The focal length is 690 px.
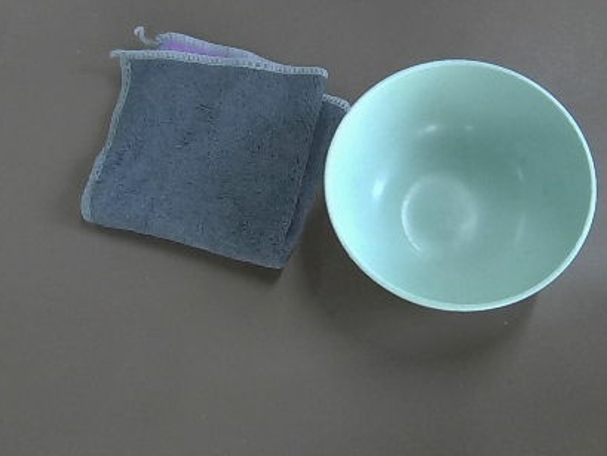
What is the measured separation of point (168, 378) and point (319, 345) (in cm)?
8.4

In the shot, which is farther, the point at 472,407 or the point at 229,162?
the point at 229,162

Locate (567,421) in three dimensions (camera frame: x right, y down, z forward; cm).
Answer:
(13.8, 10.1, 34.8)

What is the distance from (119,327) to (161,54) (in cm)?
16.6

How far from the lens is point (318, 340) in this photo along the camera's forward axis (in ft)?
1.228

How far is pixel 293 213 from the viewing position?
389 millimetres

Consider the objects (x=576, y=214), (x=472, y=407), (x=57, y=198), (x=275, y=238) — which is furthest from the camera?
(x=57, y=198)

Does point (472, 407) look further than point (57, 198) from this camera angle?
No

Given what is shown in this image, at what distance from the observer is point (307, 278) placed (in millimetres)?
386

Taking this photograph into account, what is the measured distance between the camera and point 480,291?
334mm

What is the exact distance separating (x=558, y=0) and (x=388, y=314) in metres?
0.230

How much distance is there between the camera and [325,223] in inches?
15.58

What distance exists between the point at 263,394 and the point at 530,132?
0.652ft

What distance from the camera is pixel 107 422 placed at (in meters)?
0.371

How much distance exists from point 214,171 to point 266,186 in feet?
0.106

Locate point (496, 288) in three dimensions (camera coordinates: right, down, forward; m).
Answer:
(0.095, 0.030, 0.332)

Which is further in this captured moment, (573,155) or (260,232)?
(260,232)

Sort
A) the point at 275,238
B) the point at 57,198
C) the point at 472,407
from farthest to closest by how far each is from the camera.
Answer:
the point at 57,198 → the point at 275,238 → the point at 472,407

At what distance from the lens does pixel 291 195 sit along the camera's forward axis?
393mm

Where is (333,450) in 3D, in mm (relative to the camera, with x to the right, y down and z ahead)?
(15, 116, 355)

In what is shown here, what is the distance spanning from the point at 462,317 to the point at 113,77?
259mm

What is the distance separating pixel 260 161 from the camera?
40.3 centimetres

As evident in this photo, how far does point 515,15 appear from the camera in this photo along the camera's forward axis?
428 millimetres
